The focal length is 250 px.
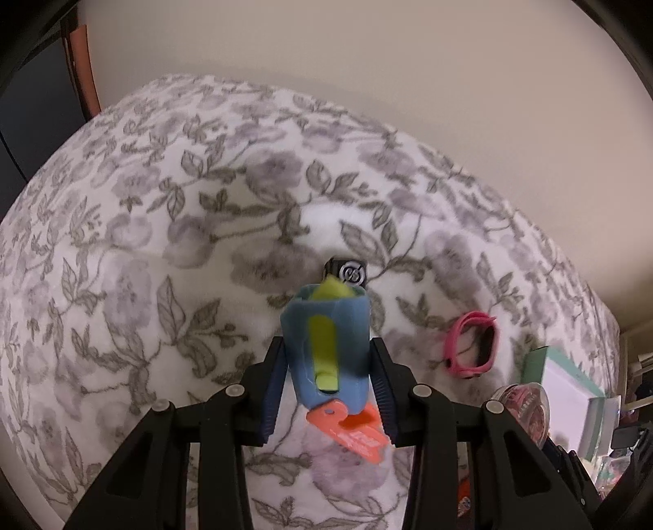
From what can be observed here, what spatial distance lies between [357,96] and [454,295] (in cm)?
32.8

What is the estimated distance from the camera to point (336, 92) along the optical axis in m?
0.324

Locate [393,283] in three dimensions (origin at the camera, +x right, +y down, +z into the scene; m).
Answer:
(0.058, 0.003, 0.210)

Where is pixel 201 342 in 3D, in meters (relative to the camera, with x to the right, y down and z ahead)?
(-0.092, 0.046, 0.164)

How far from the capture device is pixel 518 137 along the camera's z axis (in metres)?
0.234

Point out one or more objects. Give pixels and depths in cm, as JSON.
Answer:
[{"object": "yellow-green slider", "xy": [327, 347], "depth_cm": 10.4}, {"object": "floral cloth", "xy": [143, 253], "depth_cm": 18.3}]

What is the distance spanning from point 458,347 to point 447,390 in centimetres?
4.0

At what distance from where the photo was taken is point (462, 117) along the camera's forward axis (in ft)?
0.866

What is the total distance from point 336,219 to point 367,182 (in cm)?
6.7

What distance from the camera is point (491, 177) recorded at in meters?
0.299

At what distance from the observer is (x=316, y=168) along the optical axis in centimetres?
25.4

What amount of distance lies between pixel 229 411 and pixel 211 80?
0.559 meters

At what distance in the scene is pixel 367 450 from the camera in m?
0.127

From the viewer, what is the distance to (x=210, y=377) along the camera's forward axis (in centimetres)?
15.6

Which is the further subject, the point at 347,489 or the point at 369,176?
the point at 369,176

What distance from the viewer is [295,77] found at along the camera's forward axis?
32.6cm

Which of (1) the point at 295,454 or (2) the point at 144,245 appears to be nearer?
(1) the point at 295,454

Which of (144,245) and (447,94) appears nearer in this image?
(144,245)
